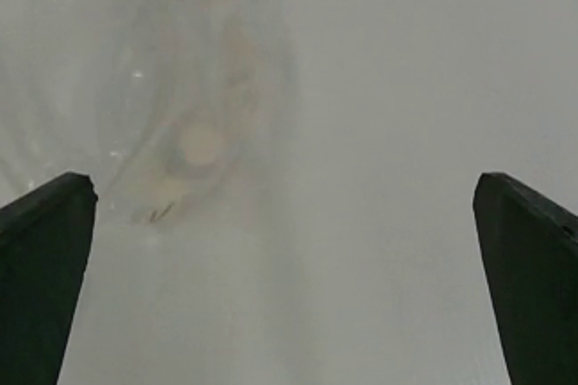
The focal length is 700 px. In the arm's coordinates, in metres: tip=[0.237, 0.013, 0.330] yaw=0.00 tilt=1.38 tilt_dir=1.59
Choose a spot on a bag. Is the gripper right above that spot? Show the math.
Bag: pixel (104, 31)
Spot straight below the gripper: (343, 372)
Offset right in the image ≈ -0.184 m
Offset up in the image ≈ 0.255 m
Image right, in the arm's axes = (cos(yaw), sin(yaw)) = (cos(0.00), sin(0.00)) = (1.000, 0.000)
Image up, in the arm's axes = (-sin(yaw), cos(yaw)) = (0.000, 1.000)
Move = offset right × image right + offset up × image up = -0.184 × (1.000, 0.000) + 0.255 × (0.000, 1.000) = (-0.184, 0.255) m
Target = tip + move = (0.237, 0.013) + (-0.184, 0.255) = (0.053, 0.268) m
Length of the move = √((-0.184)² + 0.255²) = 0.314 m
Lined up (within 0.02 m)? 0.314 ≥ 0.02, so no
